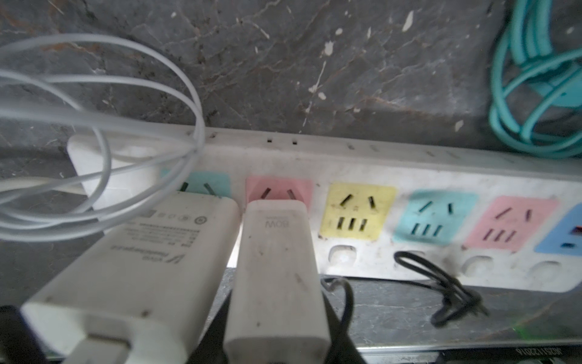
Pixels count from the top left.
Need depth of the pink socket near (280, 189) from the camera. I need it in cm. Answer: About 10.2 cm.
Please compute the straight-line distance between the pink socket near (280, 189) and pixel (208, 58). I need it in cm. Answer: About 7.2 cm.
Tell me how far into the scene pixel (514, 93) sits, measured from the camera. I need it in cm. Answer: About 10.6 cm.
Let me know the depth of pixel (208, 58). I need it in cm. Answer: About 10.3 cm.
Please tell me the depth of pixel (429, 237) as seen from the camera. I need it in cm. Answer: About 11.3 cm.
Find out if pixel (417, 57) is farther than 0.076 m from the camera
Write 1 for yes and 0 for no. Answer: 1
